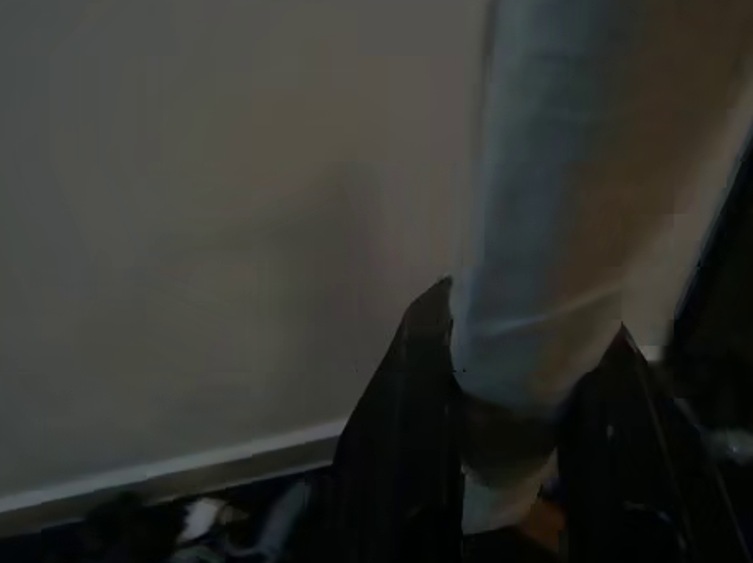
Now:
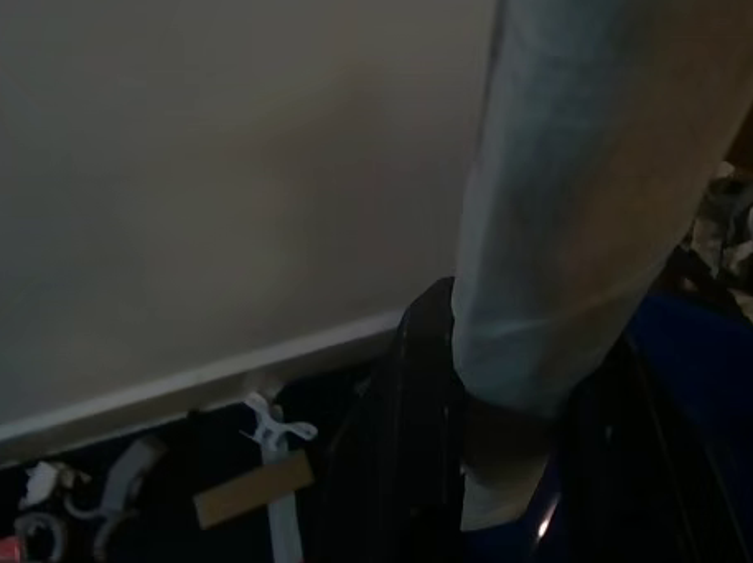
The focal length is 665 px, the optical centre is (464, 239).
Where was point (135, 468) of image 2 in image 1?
[295, 508]
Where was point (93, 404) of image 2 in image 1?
[269, 440]
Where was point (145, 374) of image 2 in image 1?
[327, 413]
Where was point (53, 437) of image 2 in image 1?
[224, 471]
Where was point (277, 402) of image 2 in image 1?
hidden
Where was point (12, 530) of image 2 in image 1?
[173, 562]
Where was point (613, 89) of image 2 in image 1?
on the gripper
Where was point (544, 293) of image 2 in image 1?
on the gripper
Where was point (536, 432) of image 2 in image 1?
on the gripper
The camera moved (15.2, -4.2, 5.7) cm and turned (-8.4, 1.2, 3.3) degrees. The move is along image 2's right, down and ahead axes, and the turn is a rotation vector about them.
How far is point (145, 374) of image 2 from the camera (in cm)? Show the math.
Match in image 1: (327, 413)
Lens distortion: small
With the camera's turn undone = (327, 413) rotated by (8.4, -1.2, -3.3) degrees = (324, 320)
Disparity in x = 324 - 145 = 179 px
Pixels from centre = 324 - 464 = -140 px
Depth = (focal length × move right - pixels from centre × move ahead) / disparity = (665 × 15.2 - (-140) × 5.7) / 179 = (10108 - (-798)) / 179 = 10906 / 179 = 60.9 cm
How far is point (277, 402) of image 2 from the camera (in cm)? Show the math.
Match in image 1: hidden, so can't triangulate
Depth by eye ≈ 67.8 cm
